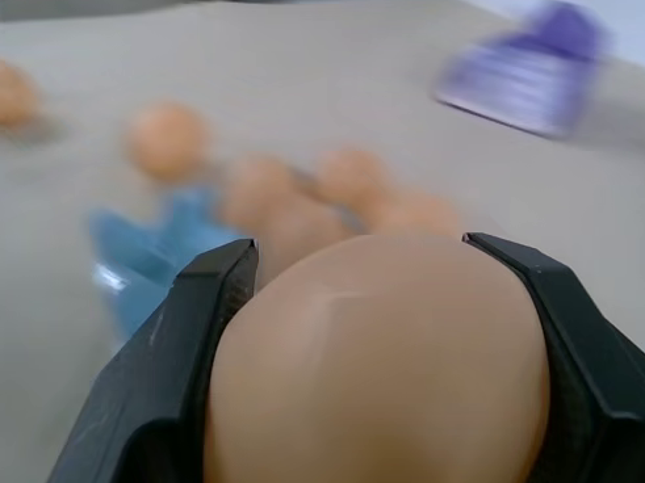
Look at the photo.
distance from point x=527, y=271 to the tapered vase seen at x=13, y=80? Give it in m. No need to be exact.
I can't tell, because I don't see any tapered vase.
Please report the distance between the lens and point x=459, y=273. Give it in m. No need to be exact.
Approximately 0.07 m
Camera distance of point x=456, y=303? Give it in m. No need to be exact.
Approximately 0.06 m
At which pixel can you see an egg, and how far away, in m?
x=376, y=383, 0.06 m
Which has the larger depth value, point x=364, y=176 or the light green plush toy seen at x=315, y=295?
I don't see the light green plush toy anywhere in the frame.
